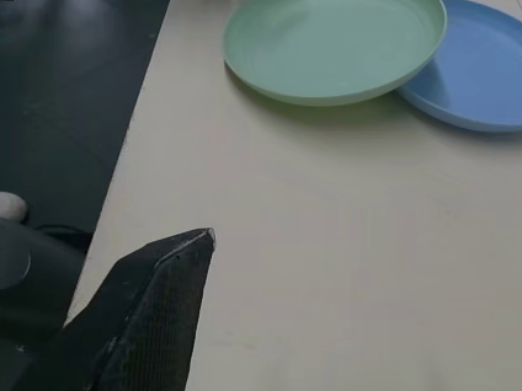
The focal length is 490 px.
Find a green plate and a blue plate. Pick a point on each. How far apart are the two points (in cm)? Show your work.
Green plate: at (334, 36), depth ≈ 45.5 cm
Blue plate: at (495, 76), depth ≈ 46.4 cm
Difference in the image plane ≈ 15.7 cm
Depth difference = 46.4 - 45.5 = 0.9 cm
Distance = √(difference in the image plane² + depth difference²) = √(15.7² + 0.9²) = 15.7 cm
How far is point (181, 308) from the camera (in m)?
0.083
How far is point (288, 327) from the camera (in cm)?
28.6
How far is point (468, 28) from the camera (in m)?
0.503
